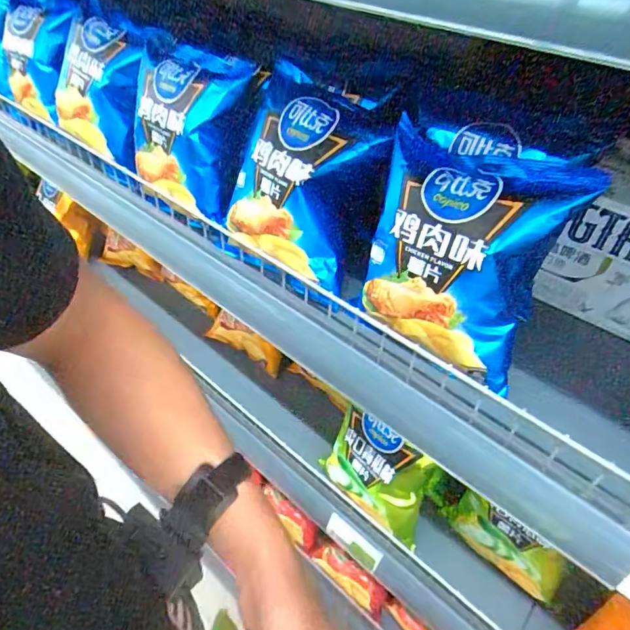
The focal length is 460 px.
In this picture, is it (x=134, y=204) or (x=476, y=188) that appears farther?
(x=134, y=204)

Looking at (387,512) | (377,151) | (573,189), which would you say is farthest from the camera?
(387,512)

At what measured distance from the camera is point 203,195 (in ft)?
1.648

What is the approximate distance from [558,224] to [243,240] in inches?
11.12

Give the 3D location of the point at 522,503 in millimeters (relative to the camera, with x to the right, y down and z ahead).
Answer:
(158, 143, 349)

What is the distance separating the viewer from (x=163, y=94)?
1.616 feet

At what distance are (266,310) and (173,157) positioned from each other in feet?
0.635

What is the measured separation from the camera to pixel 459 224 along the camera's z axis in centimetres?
32.9

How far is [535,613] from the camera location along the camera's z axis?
1.755ft

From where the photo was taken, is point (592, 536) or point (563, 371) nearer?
point (592, 536)

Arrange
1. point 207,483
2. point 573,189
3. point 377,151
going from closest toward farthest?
point 573,189
point 207,483
point 377,151

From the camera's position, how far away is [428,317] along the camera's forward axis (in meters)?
0.364

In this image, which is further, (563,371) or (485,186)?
(563,371)

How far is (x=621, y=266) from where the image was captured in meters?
0.419

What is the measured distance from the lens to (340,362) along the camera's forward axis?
17.01 inches

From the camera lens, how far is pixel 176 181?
510mm

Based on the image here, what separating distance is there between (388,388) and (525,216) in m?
0.182

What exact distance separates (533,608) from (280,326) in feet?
1.474

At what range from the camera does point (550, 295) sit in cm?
47.5

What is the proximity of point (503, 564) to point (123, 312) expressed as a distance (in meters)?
0.500

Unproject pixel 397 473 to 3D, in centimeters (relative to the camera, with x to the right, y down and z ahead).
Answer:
(9.2, 17.8, 51.4)

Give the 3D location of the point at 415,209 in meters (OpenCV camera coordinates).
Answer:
(0.077, -0.081, 0.350)

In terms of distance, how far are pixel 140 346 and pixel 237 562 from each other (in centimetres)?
17.5
